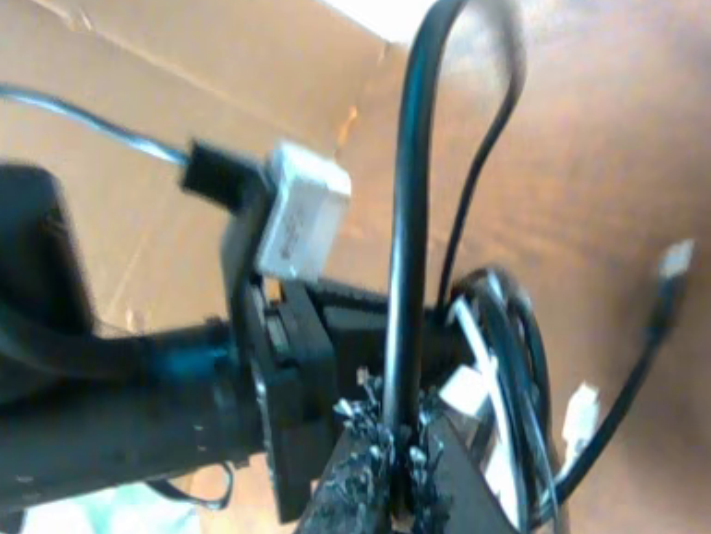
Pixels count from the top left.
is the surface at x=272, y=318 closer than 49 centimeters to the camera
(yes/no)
Yes
